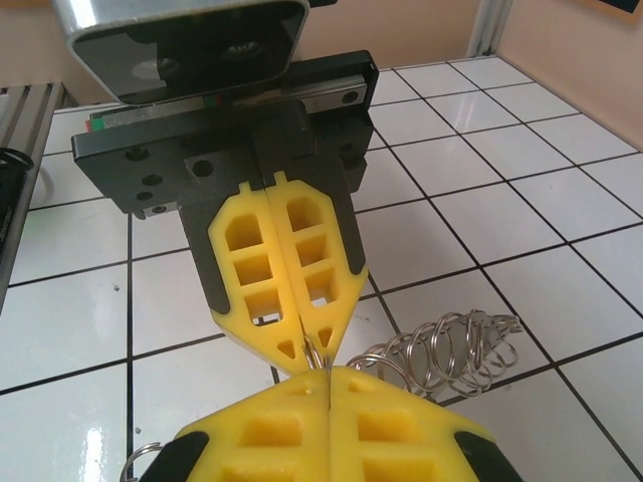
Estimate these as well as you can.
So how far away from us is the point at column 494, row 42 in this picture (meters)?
about 0.727 m

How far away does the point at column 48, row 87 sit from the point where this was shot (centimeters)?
about 57.7 cm

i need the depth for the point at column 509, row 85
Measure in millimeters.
about 607 mm

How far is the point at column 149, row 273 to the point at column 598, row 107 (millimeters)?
about 629 mm

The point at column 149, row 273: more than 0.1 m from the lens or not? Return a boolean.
true

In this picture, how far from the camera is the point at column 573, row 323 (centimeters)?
about 32.0 cm

